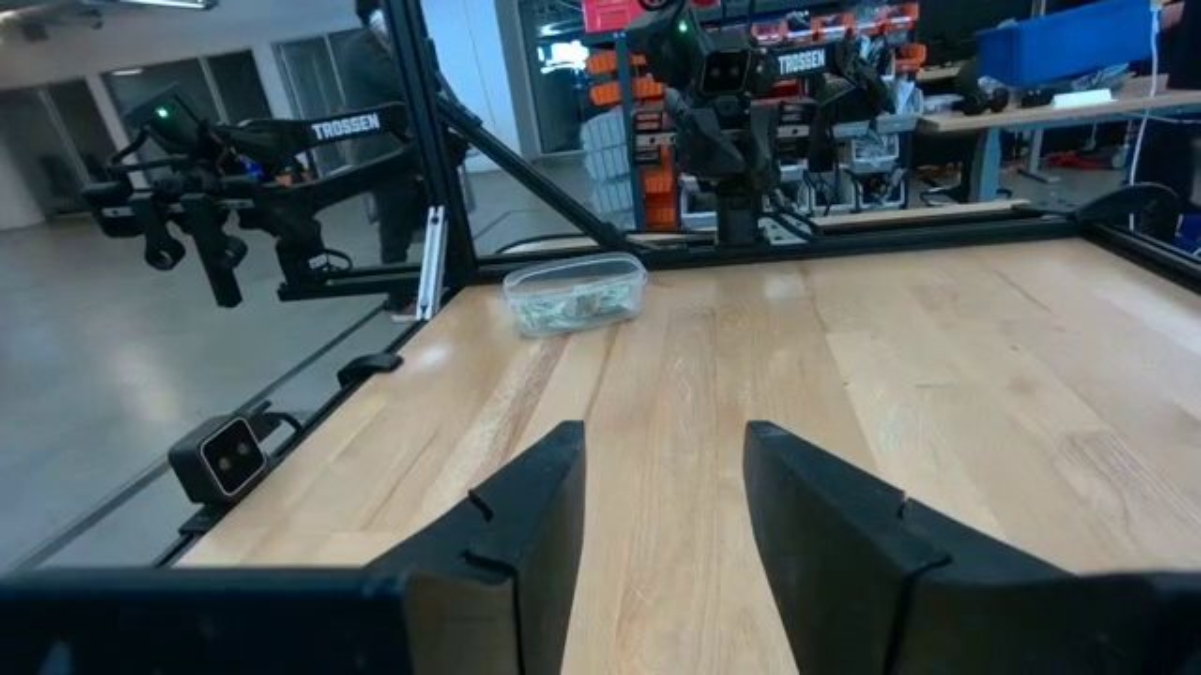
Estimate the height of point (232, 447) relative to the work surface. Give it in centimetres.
3.8

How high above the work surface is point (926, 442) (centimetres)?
0.0

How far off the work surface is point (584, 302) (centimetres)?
2.4

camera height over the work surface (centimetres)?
23.7

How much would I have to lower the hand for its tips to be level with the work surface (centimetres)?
17.4

